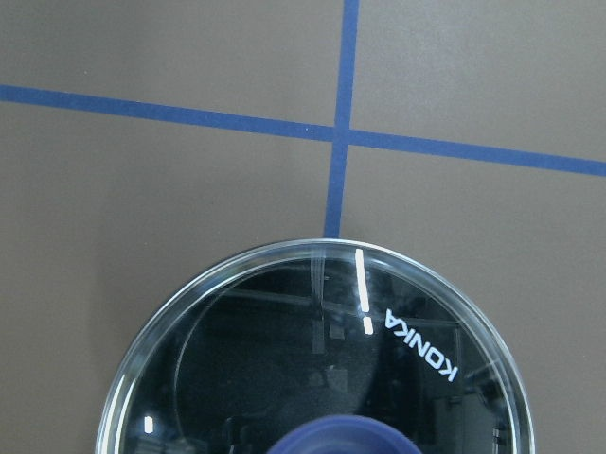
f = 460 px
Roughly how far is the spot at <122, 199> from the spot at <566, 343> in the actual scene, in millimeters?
~293 millimeters
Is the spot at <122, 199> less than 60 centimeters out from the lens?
yes
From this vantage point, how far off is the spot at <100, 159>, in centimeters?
~28 centimeters
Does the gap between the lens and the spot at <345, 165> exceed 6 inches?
yes
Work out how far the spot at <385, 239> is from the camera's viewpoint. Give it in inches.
~11 inches
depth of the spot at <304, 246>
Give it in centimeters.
~22 centimeters
